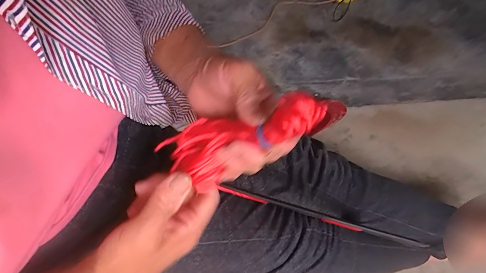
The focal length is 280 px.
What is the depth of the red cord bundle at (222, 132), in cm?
23.5
